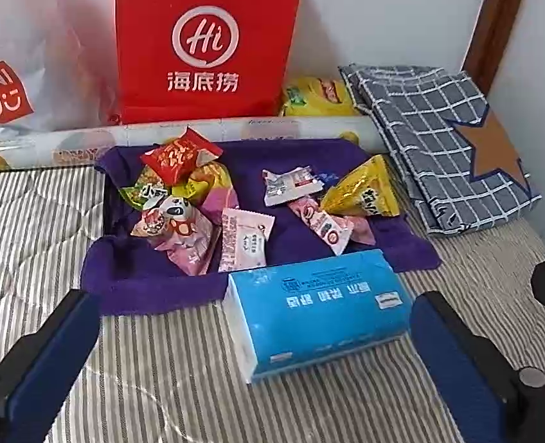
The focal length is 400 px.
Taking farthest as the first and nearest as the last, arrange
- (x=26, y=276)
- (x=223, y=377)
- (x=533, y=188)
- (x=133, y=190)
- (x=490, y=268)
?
(x=533, y=188) → (x=490, y=268) → (x=133, y=190) → (x=26, y=276) → (x=223, y=377)

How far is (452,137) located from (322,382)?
45.2 centimetres

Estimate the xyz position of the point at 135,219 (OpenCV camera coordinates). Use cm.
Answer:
(-15.4, 0.0, 42.7)

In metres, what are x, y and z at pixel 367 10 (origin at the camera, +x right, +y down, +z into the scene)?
(0.168, -0.359, 0.599)

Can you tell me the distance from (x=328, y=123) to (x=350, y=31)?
20.8 cm

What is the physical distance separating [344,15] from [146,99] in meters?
0.361

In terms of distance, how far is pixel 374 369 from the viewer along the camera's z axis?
353 mm

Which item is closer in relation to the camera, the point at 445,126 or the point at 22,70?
the point at 22,70

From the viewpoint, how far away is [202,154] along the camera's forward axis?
1.321ft

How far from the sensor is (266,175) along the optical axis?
0.509 m

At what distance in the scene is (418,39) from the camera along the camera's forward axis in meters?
0.666

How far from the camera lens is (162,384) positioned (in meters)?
0.310

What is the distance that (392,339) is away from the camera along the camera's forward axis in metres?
0.358

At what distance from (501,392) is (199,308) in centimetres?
32.9

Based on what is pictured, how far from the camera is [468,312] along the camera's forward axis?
0.416 metres

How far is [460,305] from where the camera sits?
0.422 metres

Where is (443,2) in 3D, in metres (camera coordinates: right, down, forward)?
(0.334, -0.407, 0.617)

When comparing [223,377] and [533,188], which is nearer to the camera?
[223,377]

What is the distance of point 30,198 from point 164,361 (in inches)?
10.65

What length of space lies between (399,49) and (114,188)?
569 mm

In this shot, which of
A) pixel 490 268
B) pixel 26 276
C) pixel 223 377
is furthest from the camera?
pixel 490 268

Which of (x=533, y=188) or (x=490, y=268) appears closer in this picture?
(x=490, y=268)

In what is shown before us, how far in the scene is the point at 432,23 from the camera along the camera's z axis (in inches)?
25.42
